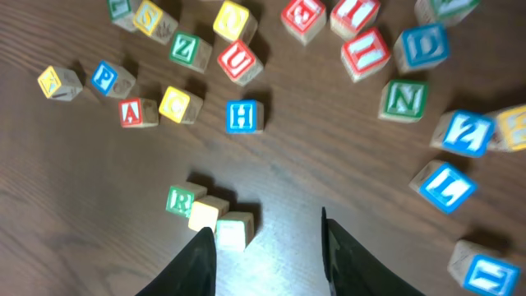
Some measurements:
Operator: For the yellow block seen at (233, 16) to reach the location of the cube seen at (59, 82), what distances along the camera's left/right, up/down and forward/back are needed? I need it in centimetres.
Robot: Left: 21.9 centimeters / down: 4.8 centimeters / forward: 6.5 centimeters.
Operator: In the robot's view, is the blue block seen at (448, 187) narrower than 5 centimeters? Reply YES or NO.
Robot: YES.
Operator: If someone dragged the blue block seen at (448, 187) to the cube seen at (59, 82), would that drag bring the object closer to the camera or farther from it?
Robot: Farther.
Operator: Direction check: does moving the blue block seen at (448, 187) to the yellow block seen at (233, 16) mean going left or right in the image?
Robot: Left.
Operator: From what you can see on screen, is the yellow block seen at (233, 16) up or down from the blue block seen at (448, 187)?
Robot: Up.
